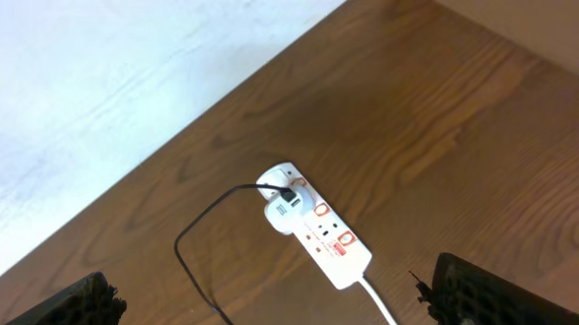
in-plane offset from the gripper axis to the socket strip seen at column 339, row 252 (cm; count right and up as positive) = 10.4, -20.3
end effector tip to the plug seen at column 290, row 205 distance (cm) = 35.3
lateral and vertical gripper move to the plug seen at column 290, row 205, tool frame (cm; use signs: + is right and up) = 3.9, -15.1
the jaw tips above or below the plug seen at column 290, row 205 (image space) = below
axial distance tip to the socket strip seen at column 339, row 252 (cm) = 28.0
